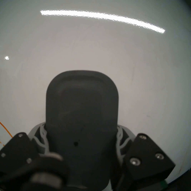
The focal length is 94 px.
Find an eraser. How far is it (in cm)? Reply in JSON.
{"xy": [81, 106], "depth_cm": 9.4}
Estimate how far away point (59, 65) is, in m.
0.199
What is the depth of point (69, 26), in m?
0.199
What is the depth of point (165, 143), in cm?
19.1
